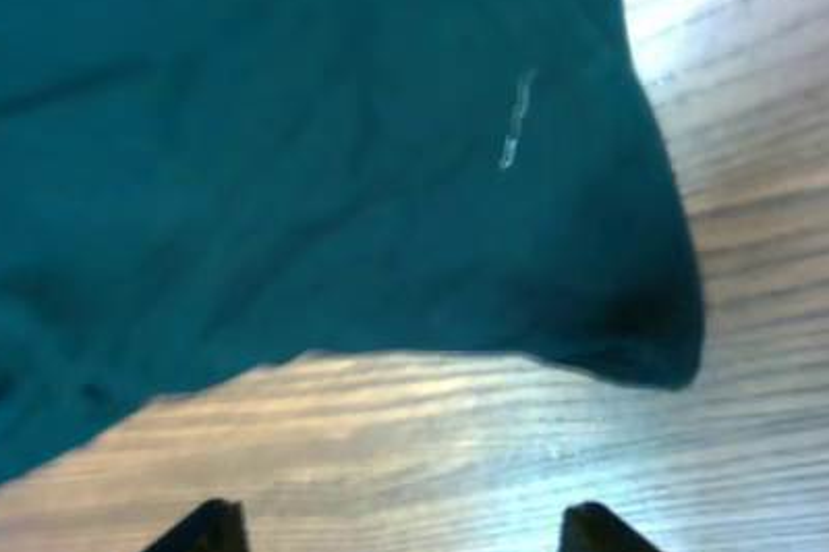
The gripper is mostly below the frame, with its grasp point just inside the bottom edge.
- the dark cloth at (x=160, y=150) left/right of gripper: left
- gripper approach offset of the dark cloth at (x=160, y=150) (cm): 18.3
